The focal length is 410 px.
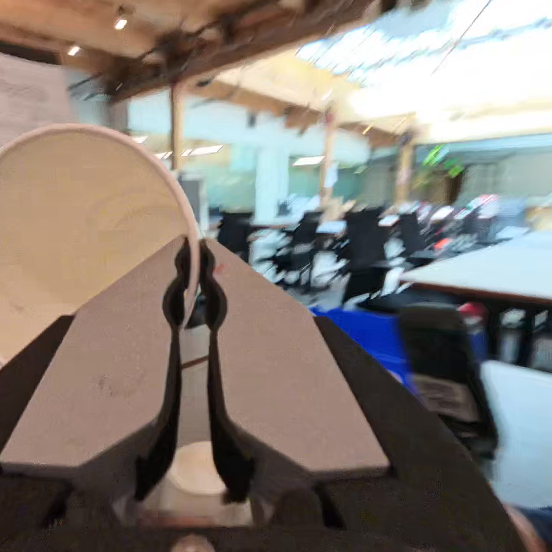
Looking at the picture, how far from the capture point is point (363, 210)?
2.751 m

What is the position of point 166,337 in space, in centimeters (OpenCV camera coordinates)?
(-2.4, 1.3, 8.6)

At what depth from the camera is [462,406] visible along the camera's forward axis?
0.299 m

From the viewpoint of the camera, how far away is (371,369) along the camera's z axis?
0.087 m

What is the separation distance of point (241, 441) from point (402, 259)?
10.724 feet

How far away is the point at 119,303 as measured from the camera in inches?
3.66

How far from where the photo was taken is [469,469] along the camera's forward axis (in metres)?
0.071

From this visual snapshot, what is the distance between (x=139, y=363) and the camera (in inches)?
3.09

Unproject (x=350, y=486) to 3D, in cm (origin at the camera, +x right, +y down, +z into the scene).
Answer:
(1.0, 3.2, 6.5)

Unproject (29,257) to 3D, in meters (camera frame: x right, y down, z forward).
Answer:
(-0.098, -0.007, 0.145)

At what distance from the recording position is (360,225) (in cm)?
268.8

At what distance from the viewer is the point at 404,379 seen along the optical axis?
72.7 cm

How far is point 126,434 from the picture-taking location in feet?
0.211
